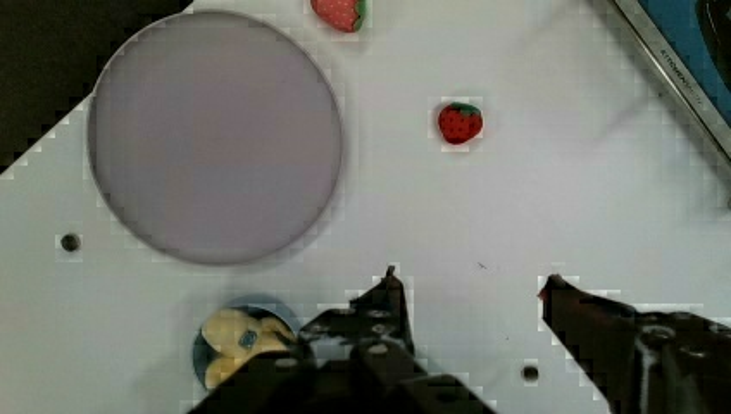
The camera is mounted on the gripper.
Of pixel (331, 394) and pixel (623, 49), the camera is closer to pixel (331, 394).
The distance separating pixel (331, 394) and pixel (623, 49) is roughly 54.2 centimeters.
